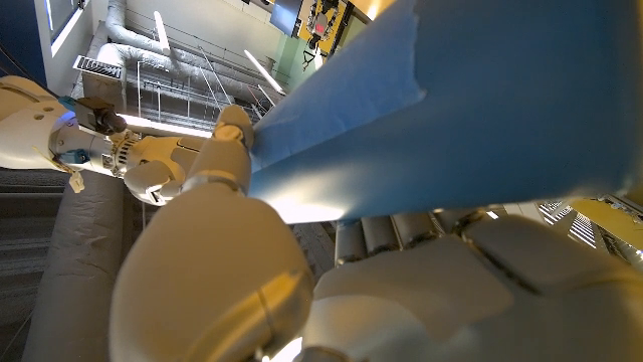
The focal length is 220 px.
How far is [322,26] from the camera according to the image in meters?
3.963

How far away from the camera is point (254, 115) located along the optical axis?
6.479 metres
